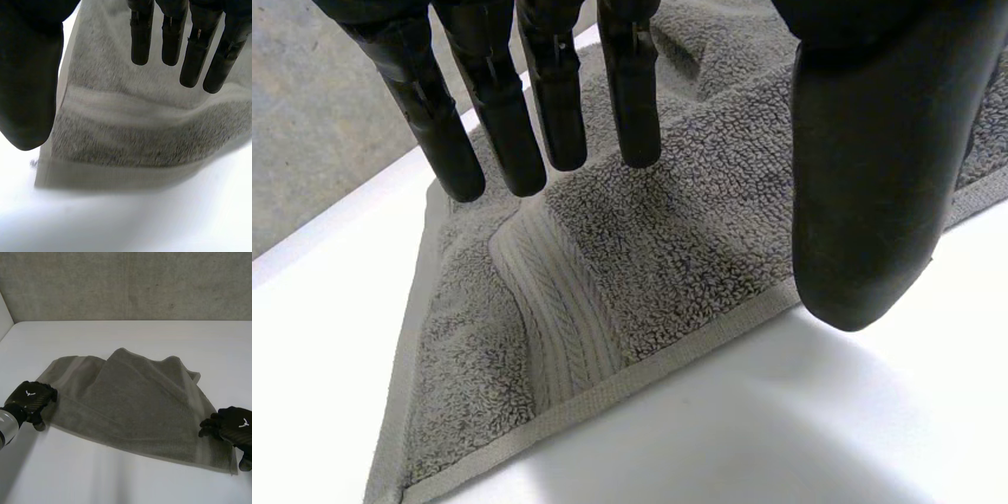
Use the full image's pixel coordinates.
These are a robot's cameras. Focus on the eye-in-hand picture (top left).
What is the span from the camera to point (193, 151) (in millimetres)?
192

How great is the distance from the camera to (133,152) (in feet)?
0.581

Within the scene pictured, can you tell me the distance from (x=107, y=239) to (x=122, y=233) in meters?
0.011

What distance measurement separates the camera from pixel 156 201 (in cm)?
15.7

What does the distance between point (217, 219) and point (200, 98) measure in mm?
134

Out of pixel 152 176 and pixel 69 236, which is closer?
pixel 69 236

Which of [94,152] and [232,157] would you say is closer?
[94,152]

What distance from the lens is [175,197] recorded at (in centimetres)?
16.3

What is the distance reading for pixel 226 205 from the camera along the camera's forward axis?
173mm

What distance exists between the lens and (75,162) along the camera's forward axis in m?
0.159

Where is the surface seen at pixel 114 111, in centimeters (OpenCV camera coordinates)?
(-1.1, -1.4, 19.8)

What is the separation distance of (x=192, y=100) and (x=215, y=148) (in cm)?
6.3

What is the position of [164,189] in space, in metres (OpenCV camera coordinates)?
(0.031, 0.051, 0.165)

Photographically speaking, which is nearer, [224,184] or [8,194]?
[8,194]

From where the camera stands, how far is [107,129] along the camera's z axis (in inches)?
7.18

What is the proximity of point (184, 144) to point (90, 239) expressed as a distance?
0.113 metres

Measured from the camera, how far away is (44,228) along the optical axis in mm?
128
